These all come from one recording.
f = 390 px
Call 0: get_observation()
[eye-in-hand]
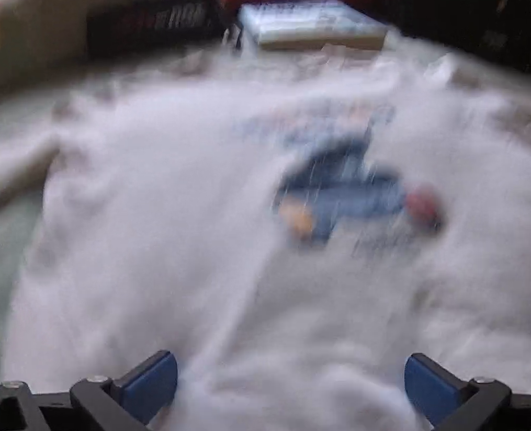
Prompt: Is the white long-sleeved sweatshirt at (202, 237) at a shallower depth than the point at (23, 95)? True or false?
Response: True

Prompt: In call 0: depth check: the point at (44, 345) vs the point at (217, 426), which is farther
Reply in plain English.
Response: The point at (44, 345) is farther.

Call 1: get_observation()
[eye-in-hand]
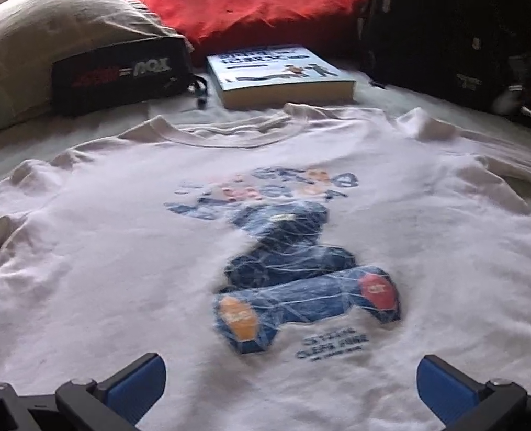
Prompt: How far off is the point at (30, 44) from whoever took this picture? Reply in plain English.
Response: It's roughly 49.8 cm from the lens.

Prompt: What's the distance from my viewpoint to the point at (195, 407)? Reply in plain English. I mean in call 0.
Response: Around 12.8 cm.

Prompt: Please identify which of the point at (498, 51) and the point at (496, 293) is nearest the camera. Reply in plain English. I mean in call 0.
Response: That's the point at (496, 293).

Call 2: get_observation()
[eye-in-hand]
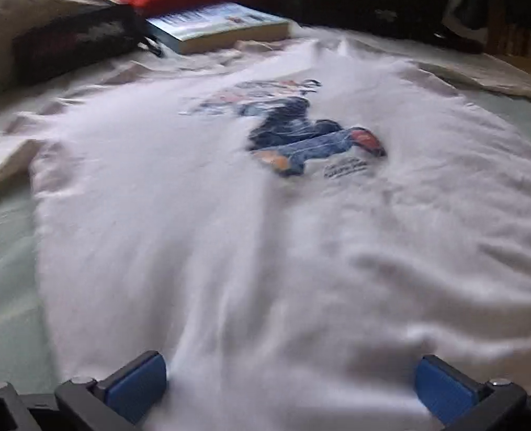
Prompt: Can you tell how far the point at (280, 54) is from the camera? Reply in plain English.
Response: That's 48.1 cm.

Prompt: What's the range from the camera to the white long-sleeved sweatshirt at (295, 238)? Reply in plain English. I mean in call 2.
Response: Maybe 19.6 cm.

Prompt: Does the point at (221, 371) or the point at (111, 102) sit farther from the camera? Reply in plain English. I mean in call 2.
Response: The point at (111, 102) lies farther out.

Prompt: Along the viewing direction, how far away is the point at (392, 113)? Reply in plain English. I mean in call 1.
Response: Roughly 48.9 cm.

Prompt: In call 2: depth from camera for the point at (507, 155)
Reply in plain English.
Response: It's 29.1 cm away.

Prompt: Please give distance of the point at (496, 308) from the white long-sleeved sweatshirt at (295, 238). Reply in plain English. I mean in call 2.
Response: approx 10.7 cm

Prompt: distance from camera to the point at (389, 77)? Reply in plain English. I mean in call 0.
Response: 40.7 cm.

